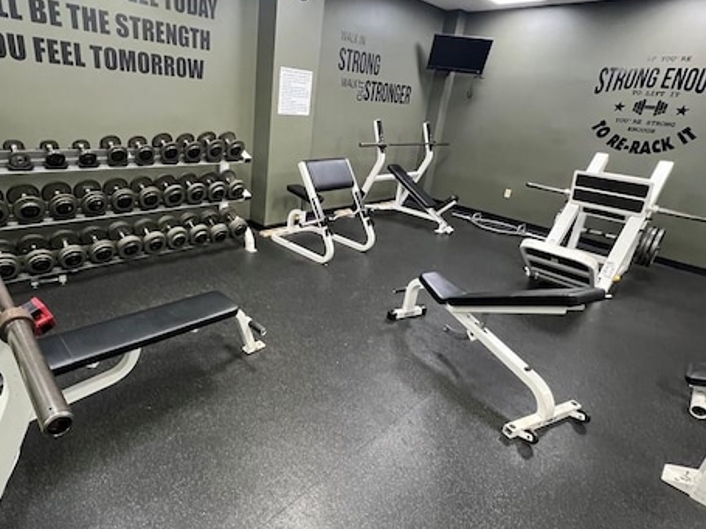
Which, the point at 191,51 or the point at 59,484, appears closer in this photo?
the point at 59,484

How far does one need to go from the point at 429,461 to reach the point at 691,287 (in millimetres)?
3597

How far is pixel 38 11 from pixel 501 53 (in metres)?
4.76

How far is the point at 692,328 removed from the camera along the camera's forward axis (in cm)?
325

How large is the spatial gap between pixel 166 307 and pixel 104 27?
2112 millimetres

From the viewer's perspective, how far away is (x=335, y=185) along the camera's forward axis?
370cm

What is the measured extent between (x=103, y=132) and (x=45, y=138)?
1.22 ft

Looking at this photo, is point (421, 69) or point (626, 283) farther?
point (421, 69)

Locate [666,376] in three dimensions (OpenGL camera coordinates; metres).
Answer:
(1.70, -0.61, -2.56)

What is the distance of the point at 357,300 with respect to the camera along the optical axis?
9.43ft

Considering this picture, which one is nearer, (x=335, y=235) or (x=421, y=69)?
(x=335, y=235)

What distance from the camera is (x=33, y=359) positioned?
0.54 meters

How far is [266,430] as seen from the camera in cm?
167

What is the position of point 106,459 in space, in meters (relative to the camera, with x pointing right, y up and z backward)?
(-0.90, -0.71, -1.41)

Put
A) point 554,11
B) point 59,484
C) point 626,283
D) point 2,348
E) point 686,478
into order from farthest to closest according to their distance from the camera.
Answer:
1. point 554,11
2. point 626,283
3. point 686,478
4. point 59,484
5. point 2,348

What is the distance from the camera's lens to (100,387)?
5.10 ft

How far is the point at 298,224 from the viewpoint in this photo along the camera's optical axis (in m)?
3.81

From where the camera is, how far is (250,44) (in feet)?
11.2

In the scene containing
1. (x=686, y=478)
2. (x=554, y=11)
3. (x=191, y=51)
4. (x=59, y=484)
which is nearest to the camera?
(x=59, y=484)

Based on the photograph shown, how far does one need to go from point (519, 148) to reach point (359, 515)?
480cm

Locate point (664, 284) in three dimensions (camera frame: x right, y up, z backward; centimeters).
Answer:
(269, -16, -405)

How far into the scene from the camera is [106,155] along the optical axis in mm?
2543

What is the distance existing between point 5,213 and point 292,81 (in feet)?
8.00
